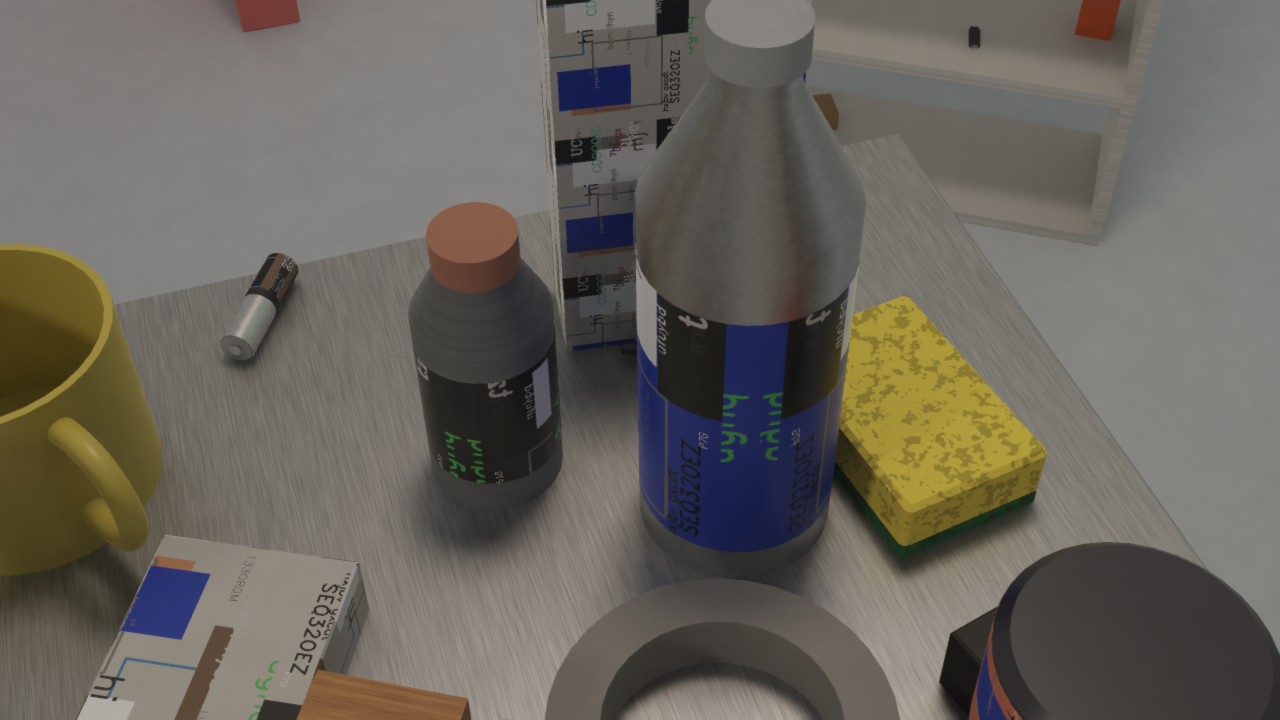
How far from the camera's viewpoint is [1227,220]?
2122 millimetres

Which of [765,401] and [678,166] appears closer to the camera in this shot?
[678,166]

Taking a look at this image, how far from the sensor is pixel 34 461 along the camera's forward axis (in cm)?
52.8

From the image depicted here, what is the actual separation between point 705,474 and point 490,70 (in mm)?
1924

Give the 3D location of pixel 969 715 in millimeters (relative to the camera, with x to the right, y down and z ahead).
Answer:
(93, 100, 448)

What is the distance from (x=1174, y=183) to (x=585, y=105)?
1.798m

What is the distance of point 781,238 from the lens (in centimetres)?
45.1

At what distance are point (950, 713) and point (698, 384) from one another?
5.50 inches

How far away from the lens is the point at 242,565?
0.529 meters

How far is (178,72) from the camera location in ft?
7.790

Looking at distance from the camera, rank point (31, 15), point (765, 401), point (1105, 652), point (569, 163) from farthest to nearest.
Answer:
point (31, 15), point (569, 163), point (765, 401), point (1105, 652)

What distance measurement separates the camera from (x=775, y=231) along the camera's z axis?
0.450 meters

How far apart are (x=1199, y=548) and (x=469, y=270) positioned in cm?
142.6

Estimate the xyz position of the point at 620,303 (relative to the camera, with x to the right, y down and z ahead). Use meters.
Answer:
(-0.008, -0.022, 0.622)

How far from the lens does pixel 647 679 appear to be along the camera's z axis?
528mm

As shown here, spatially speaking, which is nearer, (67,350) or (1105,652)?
(1105,652)

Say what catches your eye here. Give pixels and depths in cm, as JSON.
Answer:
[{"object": "mug", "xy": [69, 418], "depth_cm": 52.7}, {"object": "sponge", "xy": [926, 434], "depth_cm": 56.6}]

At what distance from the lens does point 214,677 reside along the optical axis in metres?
0.499
